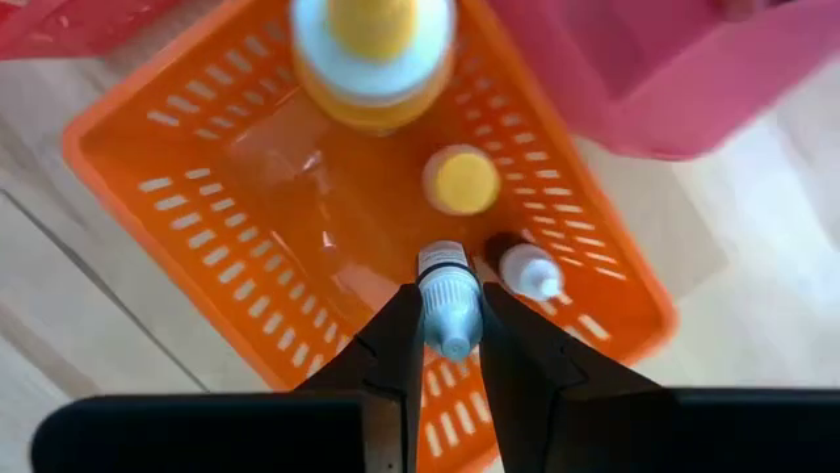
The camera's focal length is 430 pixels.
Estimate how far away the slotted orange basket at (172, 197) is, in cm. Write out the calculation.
Actual size ≈ 11.3 cm
Edge pixels: (211, 323), (549, 105)
Size in pixels = √((549 − 211)² + (323 − 105)²) = 402 px
Depth = focal length × actual size ÷ size in pixels = 430 × 11.3 ÷ 402 = 12.1 cm
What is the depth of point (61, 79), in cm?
15.9
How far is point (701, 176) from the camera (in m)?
0.186
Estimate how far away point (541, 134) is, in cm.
12.4
